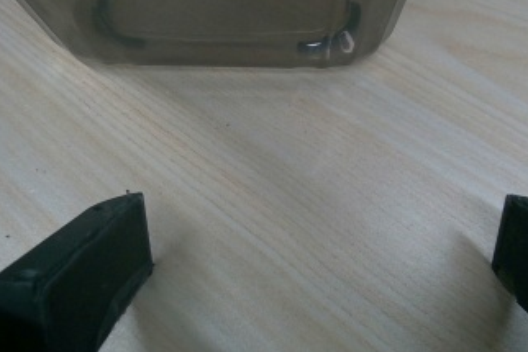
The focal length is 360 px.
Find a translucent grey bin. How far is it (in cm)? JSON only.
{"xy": [207, 25], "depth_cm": 14.1}
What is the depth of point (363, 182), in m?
0.110
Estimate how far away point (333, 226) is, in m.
0.104
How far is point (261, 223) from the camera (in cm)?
10.4
